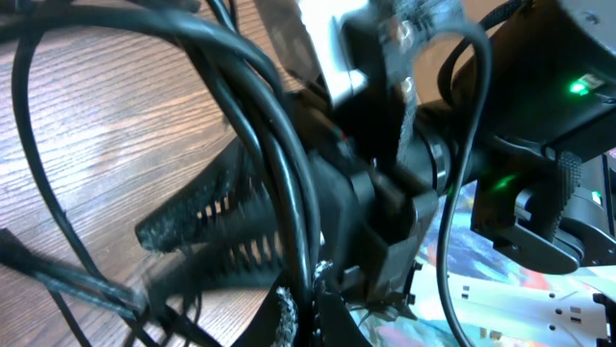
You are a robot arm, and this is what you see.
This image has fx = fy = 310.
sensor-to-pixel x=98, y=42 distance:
38.5 centimeters.
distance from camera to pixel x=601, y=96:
12.0 centimeters.
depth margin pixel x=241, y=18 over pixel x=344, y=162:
40.8 centimeters.
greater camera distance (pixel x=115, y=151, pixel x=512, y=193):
Pixel x=115, y=151.
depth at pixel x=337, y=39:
9.4 centimeters.
